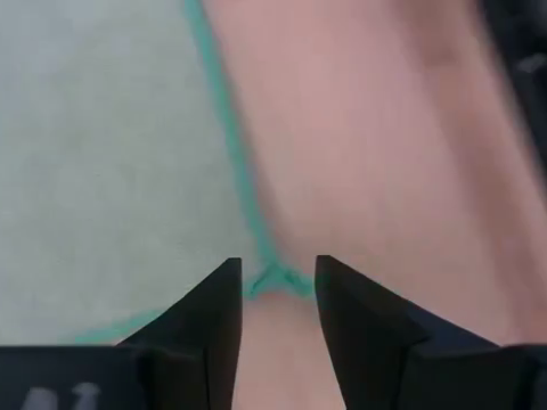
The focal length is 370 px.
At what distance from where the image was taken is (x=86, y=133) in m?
0.158

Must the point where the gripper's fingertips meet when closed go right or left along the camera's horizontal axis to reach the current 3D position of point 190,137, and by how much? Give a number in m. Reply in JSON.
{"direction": "left", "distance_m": 0.035}

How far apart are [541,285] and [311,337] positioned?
80 millimetres

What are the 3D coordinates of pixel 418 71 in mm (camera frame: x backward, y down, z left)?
(-139, -49, -52)

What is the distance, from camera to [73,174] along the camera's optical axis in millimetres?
158

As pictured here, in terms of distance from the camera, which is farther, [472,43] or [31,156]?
[31,156]

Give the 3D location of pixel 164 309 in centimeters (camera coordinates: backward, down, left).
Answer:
(-15.0, 4.3, 4.6)

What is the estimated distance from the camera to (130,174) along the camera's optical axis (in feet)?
0.506

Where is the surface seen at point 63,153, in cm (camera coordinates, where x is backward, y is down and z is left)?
(-16.0, -2.4, 9.6)

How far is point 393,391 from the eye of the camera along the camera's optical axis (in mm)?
63

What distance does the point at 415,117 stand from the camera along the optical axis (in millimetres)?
139

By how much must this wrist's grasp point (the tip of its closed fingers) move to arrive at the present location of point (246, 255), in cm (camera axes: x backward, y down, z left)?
(-3.6, 0.0, 1.2)

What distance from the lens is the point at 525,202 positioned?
0.435 feet

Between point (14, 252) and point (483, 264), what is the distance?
19.6 centimetres

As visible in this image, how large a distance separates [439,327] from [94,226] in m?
0.141

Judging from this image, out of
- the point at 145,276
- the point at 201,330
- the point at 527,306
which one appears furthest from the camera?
the point at 145,276

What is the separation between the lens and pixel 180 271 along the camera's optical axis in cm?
14.9

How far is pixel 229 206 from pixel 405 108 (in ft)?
0.247

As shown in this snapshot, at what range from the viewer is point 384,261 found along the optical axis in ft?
0.454

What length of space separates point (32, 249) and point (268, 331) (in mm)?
114

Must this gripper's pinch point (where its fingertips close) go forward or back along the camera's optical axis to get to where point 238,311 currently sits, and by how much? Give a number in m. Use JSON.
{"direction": "back", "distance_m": 0.023}

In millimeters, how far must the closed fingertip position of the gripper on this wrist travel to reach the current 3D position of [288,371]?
54

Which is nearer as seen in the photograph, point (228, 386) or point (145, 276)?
point (228, 386)

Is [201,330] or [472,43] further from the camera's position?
[472,43]

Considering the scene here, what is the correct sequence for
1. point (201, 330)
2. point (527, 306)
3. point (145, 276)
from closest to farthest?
point (201, 330), point (527, 306), point (145, 276)

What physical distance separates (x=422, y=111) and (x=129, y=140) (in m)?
0.117

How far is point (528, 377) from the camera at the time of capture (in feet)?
0.124
